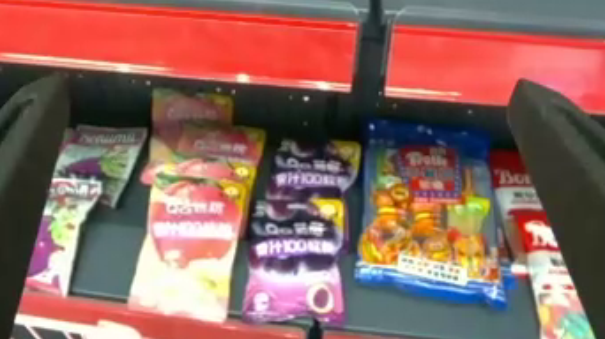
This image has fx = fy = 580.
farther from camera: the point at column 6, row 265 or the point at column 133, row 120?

point at column 133, row 120

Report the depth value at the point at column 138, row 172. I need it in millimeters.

743

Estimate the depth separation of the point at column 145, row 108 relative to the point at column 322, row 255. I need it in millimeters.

112

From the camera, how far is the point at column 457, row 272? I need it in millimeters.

671

